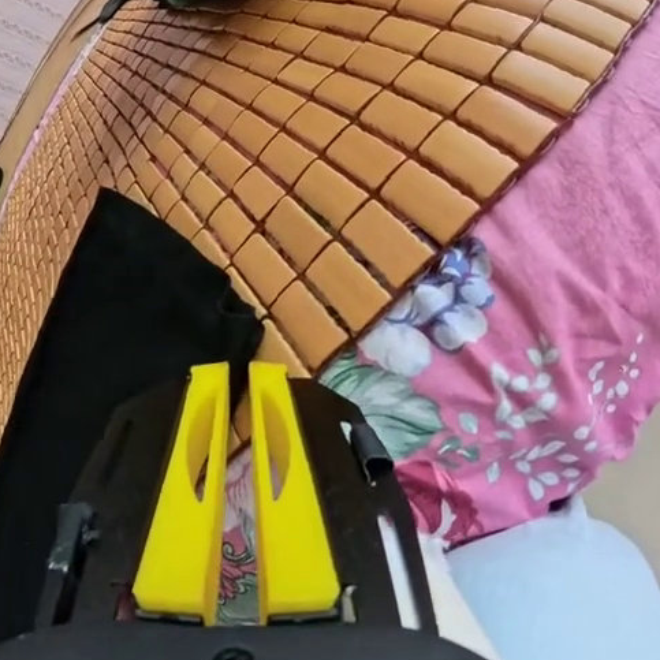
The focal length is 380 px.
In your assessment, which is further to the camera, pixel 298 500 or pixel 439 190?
pixel 439 190

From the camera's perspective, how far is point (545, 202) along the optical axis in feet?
0.40

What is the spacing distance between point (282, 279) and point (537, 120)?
0.12 meters

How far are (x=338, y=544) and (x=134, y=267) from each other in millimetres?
221

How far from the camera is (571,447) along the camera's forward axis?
0.388ft

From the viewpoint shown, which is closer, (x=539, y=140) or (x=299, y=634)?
(x=299, y=634)

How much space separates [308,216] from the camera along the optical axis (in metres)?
0.17

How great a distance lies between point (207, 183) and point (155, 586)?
20.8 cm

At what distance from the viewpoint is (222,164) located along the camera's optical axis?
204 mm

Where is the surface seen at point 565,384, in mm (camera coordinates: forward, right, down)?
(112, 75, 15)

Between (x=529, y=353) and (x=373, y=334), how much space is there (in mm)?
55

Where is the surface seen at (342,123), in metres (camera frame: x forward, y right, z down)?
(0.166, 0.010, -0.095)

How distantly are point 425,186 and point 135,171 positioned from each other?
0.23 metres

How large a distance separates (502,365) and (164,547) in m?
0.11

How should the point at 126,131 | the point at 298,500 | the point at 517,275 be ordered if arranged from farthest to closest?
the point at 126,131, the point at 517,275, the point at 298,500

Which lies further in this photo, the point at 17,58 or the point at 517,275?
the point at 17,58

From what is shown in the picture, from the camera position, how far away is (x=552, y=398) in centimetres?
11.3

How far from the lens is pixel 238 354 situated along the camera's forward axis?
0.17 metres

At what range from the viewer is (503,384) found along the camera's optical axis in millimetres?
118

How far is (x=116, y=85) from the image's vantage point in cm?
36.1

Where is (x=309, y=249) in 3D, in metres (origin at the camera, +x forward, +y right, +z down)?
(0.161, -0.008, -0.034)

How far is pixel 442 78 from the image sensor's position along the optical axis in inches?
5.73

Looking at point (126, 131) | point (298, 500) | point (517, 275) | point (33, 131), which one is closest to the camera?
point (298, 500)
